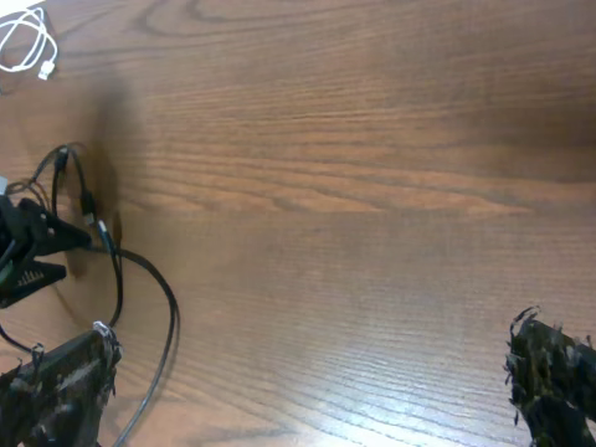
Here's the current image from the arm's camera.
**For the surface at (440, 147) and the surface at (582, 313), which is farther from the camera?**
The surface at (440, 147).

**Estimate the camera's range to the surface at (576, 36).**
28.3 cm.

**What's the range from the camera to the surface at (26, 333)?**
49.9 cm.

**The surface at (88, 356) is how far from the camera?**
8.7 cm.

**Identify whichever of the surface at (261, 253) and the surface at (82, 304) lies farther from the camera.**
The surface at (82, 304).

